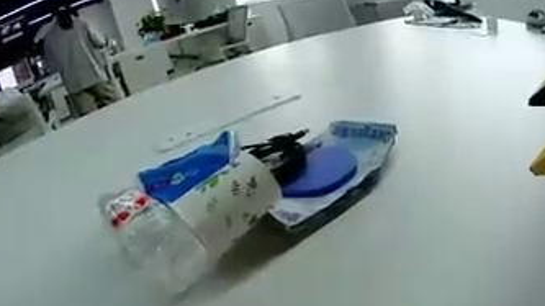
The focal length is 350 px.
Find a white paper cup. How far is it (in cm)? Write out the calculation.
Location: (223, 207)
Endpoints: (194, 231), (270, 172)
Size in the image = sqrt((270 - 194)^2 + (231 - 172)^2) = 96 px
Real size ≈ 7.9 cm
Distance from the camera = focal length * real size / size in the image = 350 * 7.9 / 96 = 28.8 cm
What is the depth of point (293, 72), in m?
0.821
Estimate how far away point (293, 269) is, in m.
0.278
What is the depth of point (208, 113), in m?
0.689
